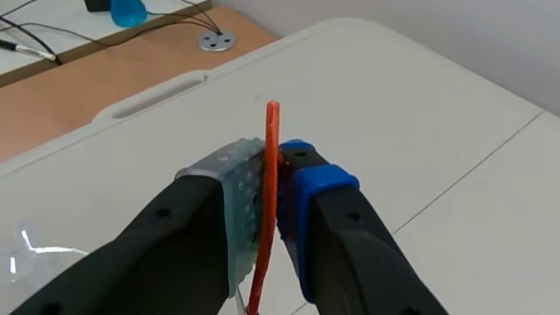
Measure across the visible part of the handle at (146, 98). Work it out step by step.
Real span ≈ 12.8 cm
Opposite edges: (93, 122), (207, 72)
Apparent span = √((207 - 93)² + (122 - 72)²) = 124 px
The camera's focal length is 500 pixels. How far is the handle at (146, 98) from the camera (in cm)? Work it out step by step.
Depth = focal length · real span / apparent span = 500 · 12.8 / 124 = 51.6 cm
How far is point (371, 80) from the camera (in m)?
0.525
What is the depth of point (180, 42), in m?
0.970
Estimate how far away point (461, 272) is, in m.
0.358
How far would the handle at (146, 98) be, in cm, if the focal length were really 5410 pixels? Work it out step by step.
Depth = focal length · real span / apparent span = 5410 · 12.8 / 124 = 558.5 cm
